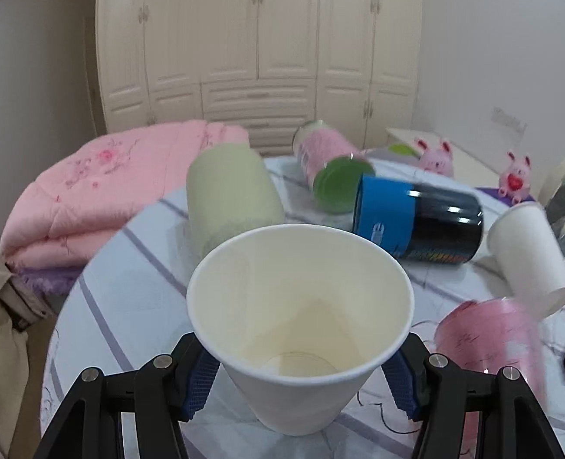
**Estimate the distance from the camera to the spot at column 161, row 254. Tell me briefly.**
Depth: 21.9 centimetres.

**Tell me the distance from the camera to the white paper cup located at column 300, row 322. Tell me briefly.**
12.4 centimetres.

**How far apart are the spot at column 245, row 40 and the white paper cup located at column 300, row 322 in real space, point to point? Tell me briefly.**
roughly 184.2 centimetres

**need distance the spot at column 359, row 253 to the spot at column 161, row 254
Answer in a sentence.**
It comes to 18.1 centimetres.

